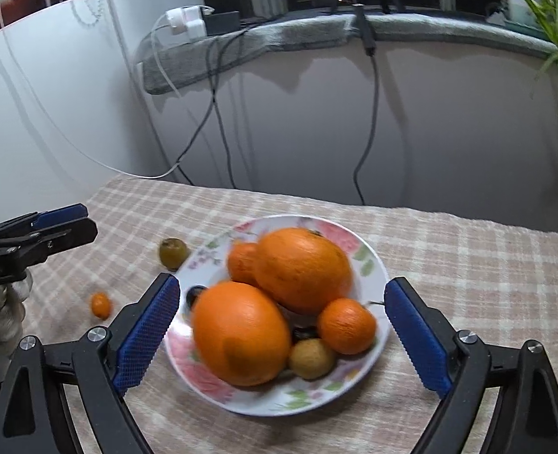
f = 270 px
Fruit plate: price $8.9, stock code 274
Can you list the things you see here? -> A plate of orange and brownish-green fruit, a checked tablecloth, some cables and gripper fingers with blue pads.
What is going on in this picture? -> A robot gripper with blue pads is positioned around a floral plate piled with fruit on a table with a checked cloth.
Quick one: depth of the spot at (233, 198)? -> 13.9 in
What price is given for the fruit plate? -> $8.9
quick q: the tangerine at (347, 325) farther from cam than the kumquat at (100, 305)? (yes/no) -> no
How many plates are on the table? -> Just one
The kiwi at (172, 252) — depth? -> 10.6 in
